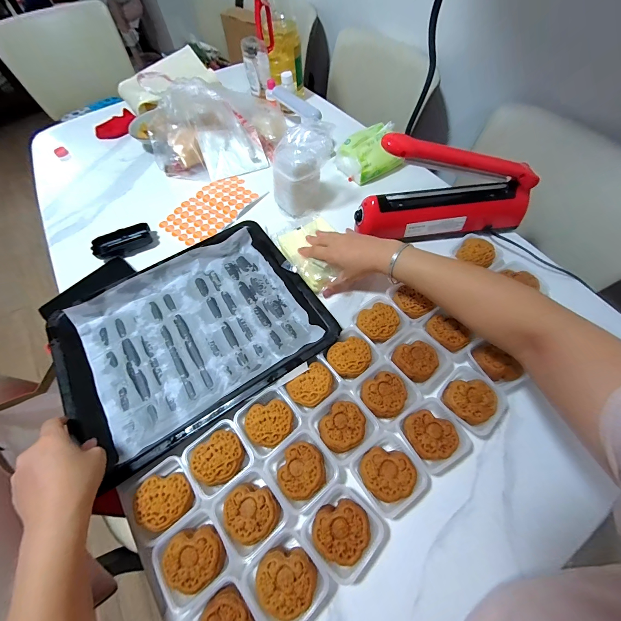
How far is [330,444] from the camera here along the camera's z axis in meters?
0.377

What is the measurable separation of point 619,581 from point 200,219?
71.2 cm

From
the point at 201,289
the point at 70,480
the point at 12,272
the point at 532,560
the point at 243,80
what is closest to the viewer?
the point at 70,480

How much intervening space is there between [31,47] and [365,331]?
1.662 metres

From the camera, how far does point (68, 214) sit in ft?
2.156

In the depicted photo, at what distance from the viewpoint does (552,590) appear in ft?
0.773

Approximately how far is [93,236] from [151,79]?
0.354m

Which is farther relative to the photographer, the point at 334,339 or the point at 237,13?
the point at 237,13

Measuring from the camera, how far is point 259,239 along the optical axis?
1.799 feet

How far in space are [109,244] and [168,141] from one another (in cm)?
27.2

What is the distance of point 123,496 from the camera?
379mm

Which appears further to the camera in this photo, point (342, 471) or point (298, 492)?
point (342, 471)

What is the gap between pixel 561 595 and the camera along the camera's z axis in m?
0.229

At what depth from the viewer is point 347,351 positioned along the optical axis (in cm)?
42.6

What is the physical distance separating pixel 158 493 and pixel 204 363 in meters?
0.177

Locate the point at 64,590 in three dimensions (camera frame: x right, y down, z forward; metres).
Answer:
(-0.210, 0.239, 0.248)

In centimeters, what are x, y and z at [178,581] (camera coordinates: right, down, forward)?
(-14.1, 29.1, 31.1)

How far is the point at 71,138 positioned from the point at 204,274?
0.620 m

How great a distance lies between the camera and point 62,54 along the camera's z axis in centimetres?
114.8

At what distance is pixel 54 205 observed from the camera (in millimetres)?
657

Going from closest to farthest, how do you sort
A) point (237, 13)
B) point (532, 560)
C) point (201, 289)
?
point (532, 560) < point (201, 289) < point (237, 13)

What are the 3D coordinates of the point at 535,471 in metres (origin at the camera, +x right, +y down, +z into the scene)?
(0.291, 0.209, 0.376)

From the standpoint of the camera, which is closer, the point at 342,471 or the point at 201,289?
the point at 342,471
